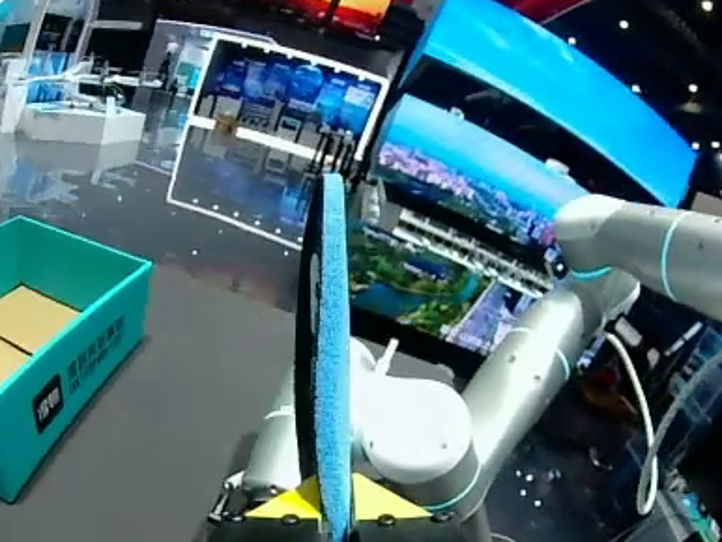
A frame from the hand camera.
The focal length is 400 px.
Which of these two is further from the camera: point (302,36), point (642,157)?

point (302,36)

depth of point (118,470)
Give it in feet.

1.2

How far into the scene is point (592,413), counting from the camera? Give it in feet.

9.3

Distance of point (382,533) relative to point (285,322)? Give it in feet.

2.5

What distance is point (285,322) from the camera at? Give it in feet.

2.7

